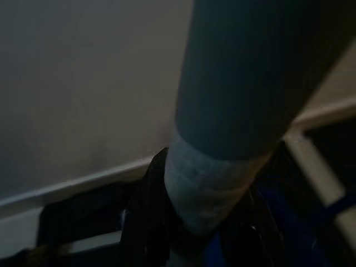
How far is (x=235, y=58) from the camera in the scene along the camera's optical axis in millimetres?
40

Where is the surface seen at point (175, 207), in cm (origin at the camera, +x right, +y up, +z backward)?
(-0.1, -2.1, -6.5)

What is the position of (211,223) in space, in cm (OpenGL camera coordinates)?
(1.0, -2.7, -6.8)

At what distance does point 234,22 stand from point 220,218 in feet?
0.174

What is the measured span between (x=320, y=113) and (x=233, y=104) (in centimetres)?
93.4

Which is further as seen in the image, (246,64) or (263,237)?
(263,237)

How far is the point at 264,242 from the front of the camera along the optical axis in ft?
0.203

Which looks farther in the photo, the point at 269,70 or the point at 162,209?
the point at 162,209

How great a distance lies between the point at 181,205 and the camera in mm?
63

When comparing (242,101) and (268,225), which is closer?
(242,101)

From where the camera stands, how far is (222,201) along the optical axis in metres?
0.061

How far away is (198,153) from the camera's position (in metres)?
0.053

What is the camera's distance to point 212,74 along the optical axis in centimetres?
4.6

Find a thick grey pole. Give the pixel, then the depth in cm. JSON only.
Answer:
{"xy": [244, 100], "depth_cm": 4.3}

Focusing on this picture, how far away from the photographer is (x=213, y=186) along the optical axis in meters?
0.056

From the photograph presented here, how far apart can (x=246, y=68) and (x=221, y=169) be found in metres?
0.024

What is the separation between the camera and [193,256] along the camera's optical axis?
8.1 centimetres

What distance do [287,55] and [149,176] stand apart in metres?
0.056
